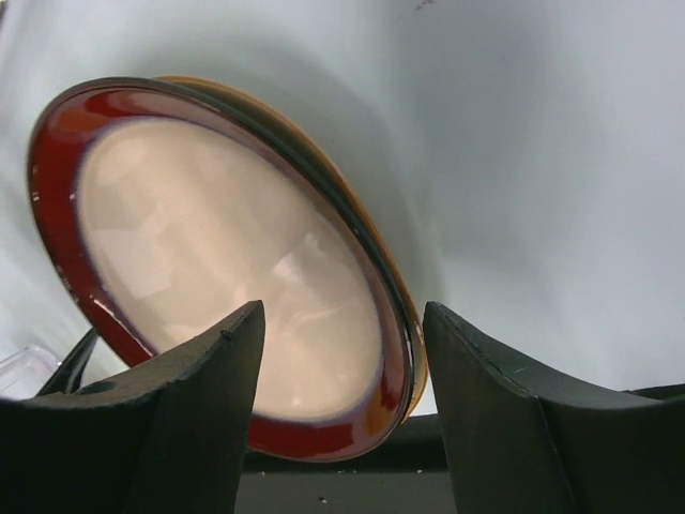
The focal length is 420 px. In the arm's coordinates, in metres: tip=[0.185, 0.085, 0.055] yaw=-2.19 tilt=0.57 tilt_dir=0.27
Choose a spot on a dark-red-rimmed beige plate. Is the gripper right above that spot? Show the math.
Dark-red-rimmed beige plate: pixel (186, 206)
Where the gripper would land: (368, 278)
Error right in the picture: about -0.091 m
Error up in the picture: about 0.015 m
Picture right, in the arm's axes = (cos(yaw), sin(yaw)) = (cos(-2.19), sin(-2.19)) = (-0.580, -0.814)
Picture up, in the arm's axes = (-sin(yaw), cos(yaw)) = (0.814, -0.580)
Move = error right * picture right + error up * picture up = -0.091 * (-0.580, -0.814) + 0.015 * (0.814, -0.580) = (0.065, 0.065) m
Target = tip + move = (0.185, 0.085) + (0.065, 0.065) = (0.250, 0.150) m
Length of the move = sqrt(0.065^2 + 0.065^2) = 0.092 m
Lined up (within 0.02 m)? 0.092 >= 0.02, so no
